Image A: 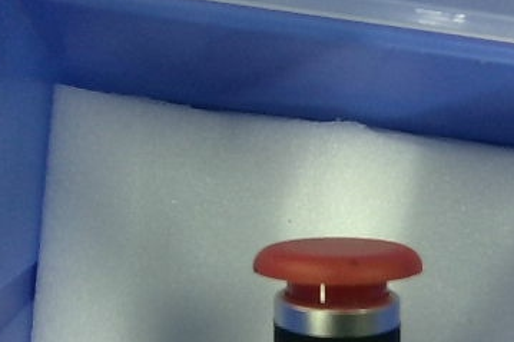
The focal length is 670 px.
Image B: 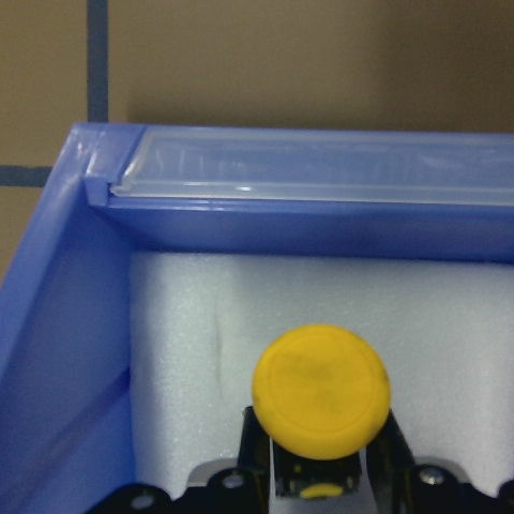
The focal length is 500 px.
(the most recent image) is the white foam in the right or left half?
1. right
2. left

1

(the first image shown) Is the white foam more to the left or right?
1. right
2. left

2

